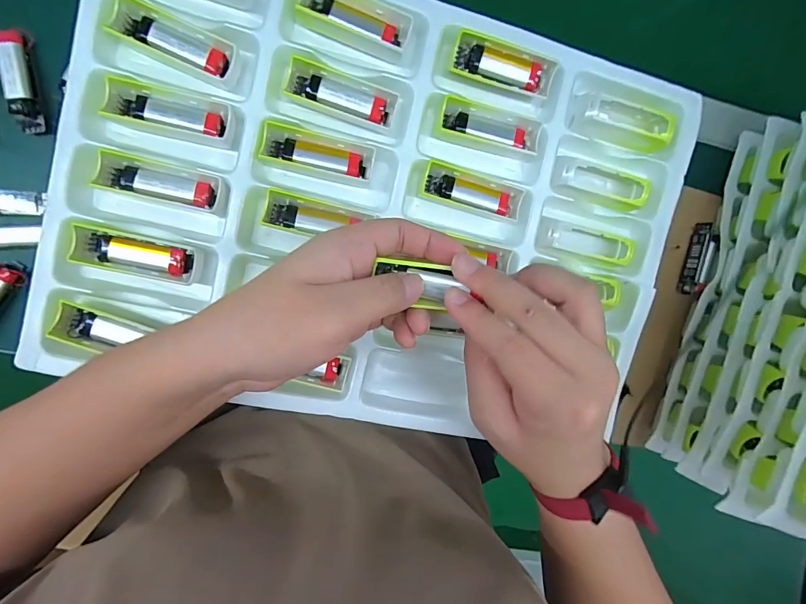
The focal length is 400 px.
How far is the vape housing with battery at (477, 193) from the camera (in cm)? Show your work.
Endpoints: (423, 175), (520, 203)
Physical size ≈ 7.8 cm
Size in pixels = √((520 − 423)² + (203 − 175)²) = 101 px
Depth = focal length × physical size / size in pixels = 400 × 7.8 / 101 = 30.9 cm
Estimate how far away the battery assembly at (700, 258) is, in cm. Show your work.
Endpoints: (709, 222), (690, 295)
Physical size ≈ 7.1 cm
Size in pixels = √((709 − 690)² + (295 − 222)²) = 75 px
Depth = focal length × physical size / size in pixels = 400 × 7.1 / 75 = 37.9 cm
